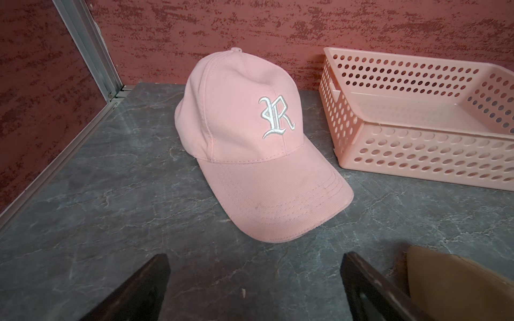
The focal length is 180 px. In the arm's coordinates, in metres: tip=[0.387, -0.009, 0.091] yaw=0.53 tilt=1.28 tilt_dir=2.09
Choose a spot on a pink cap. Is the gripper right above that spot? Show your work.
Pink cap: at (281, 191)
Going straight down, the gripper lands at: (249, 298)
Offset right in the image ≈ 0.030 m
Offset up in the image ≈ 0.080 m
Image right, in the arm's axes = (cos(yaw), sin(yaw)) = (cos(0.53), sin(0.53)) = (0.863, 0.506)
Image up, in the arm's axes = (-sin(yaw), cos(yaw)) = (-0.506, 0.863)
Move = offset right × image right + offset up × image up = 0.030 × (0.863, 0.506) + 0.080 × (-0.506, 0.863) = (-0.015, 0.084) m
Goal = tip + move = (0.387, -0.009) + (-0.015, 0.084) = (0.372, 0.075) m
Length of the move = √((-0.015)² + 0.084²) = 0.085 m
Lined up (within 0.02 m)? 0.085 ≥ 0.02, so no
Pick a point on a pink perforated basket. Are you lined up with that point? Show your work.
Pink perforated basket: at (420, 116)
Going straight down, the gripper lands at: (249, 298)
Offset right in the image ≈ 0.332 m
Offset up in the image ≈ 0.280 m
Image right, in the arm's axes = (cos(yaw), sin(yaw)) = (cos(0.53), sin(0.53)) = (0.863, 0.506)
Image up, in the arm's axes = (-sin(yaw), cos(yaw)) = (-0.506, 0.863)
Move = offset right × image right + offset up × image up = 0.332 × (0.863, 0.506) + 0.280 × (-0.506, 0.863) = (0.145, 0.410) m
Goal = tip + move = (0.387, -0.009) + (0.145, 0.410) = (0.532, 0.401) m
Length of the move = √(0.145² + 0.410²) = 0.435 m
Lined up (within 0.02 m)? 0.435 ≥ 0.02, so no
